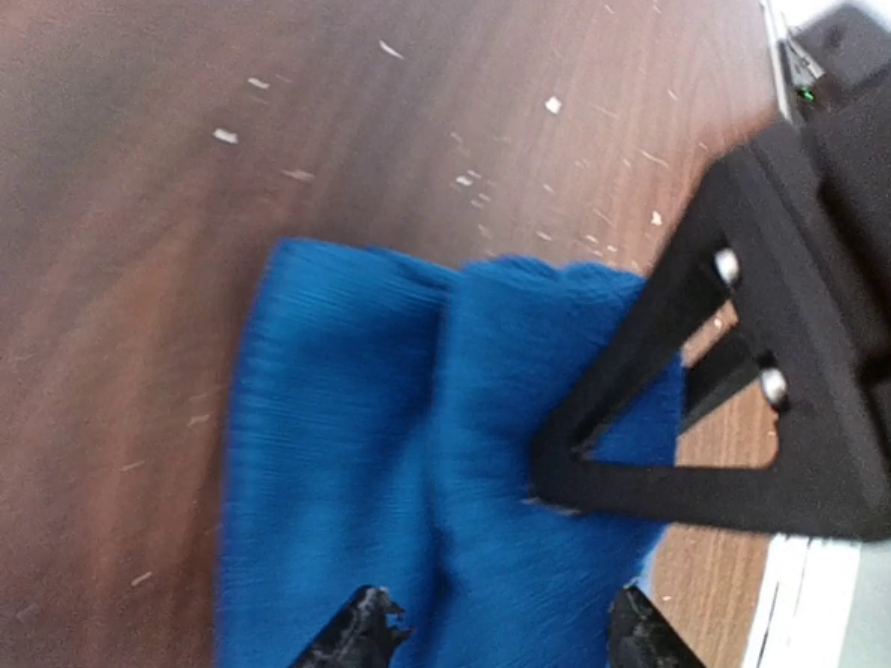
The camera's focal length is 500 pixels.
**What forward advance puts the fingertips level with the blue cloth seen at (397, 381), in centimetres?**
about 4.9 centimetres

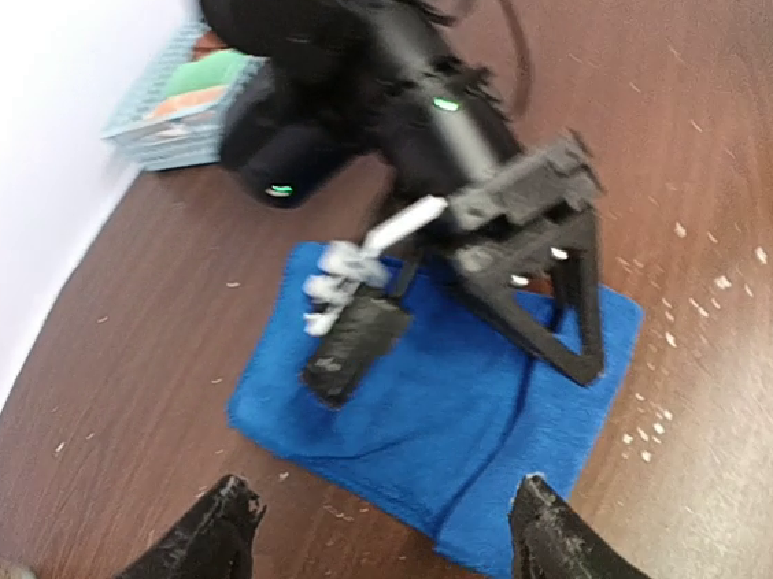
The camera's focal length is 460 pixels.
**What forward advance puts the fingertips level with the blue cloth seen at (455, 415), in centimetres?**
about 10.7 centimetres

